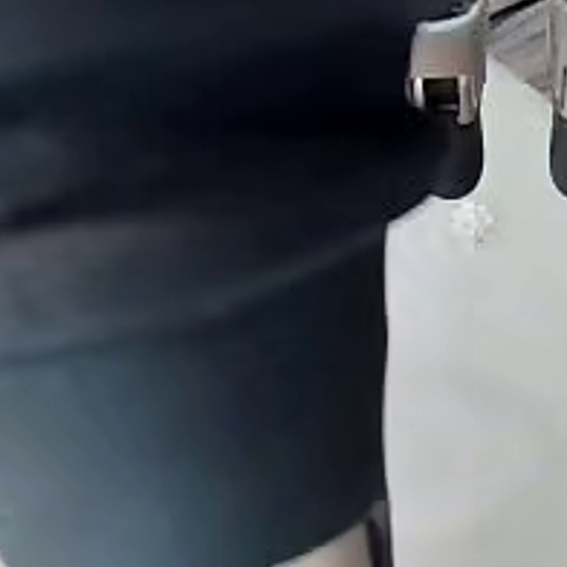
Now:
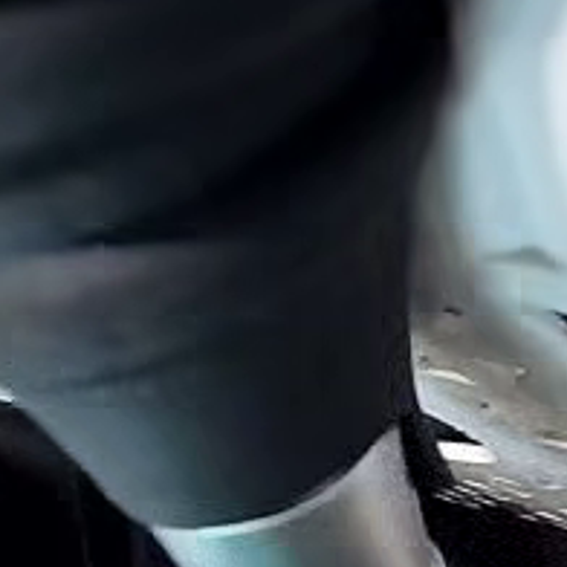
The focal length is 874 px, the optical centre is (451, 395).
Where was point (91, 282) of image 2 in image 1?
moved
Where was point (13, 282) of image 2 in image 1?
moved
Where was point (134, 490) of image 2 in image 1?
on the gripper
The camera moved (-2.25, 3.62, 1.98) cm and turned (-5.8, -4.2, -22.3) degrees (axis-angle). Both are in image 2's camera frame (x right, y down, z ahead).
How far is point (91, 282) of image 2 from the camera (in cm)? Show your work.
In image 1: it moved, so can't triangulate
Depth by eye ≈ 5.4 cm
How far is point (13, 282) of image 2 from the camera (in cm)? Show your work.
In image 1: it moved, so can't triangulate
Depth by eye ≈ 5.5 cm
